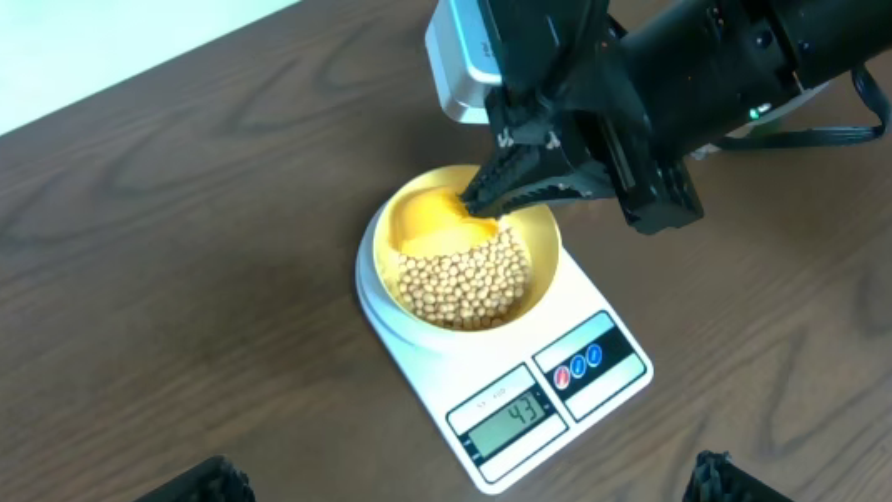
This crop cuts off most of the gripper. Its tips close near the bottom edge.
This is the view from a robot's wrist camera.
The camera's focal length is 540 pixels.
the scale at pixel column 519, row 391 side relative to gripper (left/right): right
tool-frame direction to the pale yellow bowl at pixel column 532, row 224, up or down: down
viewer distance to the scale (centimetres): 37.6
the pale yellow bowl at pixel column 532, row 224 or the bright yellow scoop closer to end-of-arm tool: bright yellow scoop
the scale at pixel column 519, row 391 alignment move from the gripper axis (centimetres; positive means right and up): (3.2, -14.9)
